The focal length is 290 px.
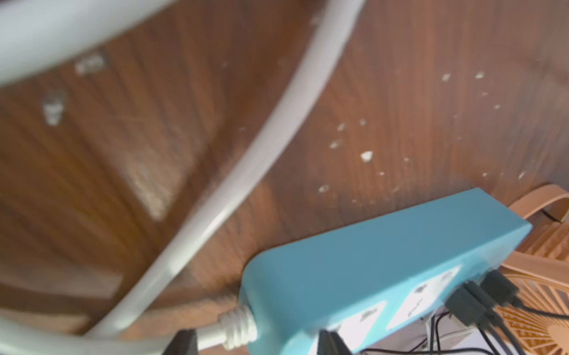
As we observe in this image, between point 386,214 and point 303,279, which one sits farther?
point 386,214

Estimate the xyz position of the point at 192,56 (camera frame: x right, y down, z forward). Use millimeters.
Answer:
(-20, -25, 61)

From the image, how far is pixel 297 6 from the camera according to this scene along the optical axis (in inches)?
2.62

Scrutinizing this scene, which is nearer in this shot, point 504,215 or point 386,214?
point 386,214

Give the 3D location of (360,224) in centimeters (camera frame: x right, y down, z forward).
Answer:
(3.3, 1.9, 13.5)

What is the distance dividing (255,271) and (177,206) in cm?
4.1

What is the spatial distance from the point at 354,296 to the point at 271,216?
4.1 centimetres

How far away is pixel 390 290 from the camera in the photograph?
0.387 ft

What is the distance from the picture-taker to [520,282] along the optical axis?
243 millimetres

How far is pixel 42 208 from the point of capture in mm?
60

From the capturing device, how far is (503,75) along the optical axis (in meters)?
0.129

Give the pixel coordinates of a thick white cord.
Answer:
[139,300]

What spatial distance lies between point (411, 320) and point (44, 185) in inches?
6.53

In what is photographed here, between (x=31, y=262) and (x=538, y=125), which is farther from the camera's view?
(x=538, y=125)

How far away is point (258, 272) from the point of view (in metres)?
0.108

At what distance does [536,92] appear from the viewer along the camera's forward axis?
0.514 ft

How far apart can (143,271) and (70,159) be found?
43mm

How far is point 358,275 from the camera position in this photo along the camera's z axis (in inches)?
4.63
